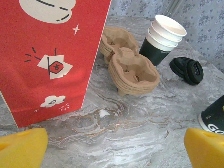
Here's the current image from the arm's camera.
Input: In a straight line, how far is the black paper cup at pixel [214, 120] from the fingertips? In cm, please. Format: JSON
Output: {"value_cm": 32.2}
